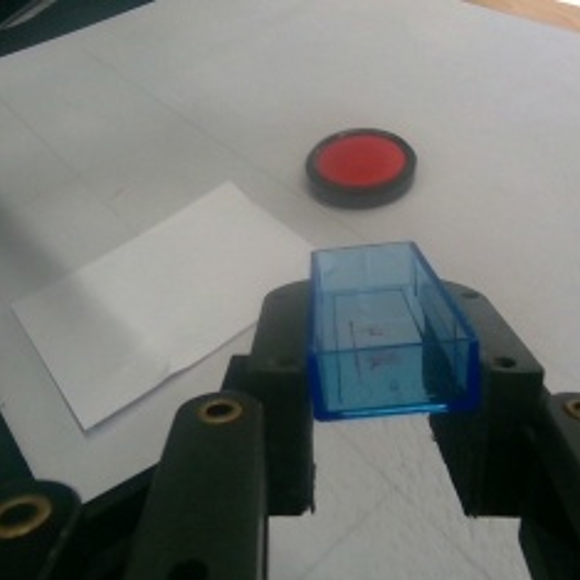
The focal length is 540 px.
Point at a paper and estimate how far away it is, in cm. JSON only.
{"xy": [132, 319], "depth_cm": 28.0}
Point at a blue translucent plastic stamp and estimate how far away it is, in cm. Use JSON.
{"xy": [393, 344], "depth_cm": 8.2}
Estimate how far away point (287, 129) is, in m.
0.388
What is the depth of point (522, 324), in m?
0.257
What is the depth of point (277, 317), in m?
0.096
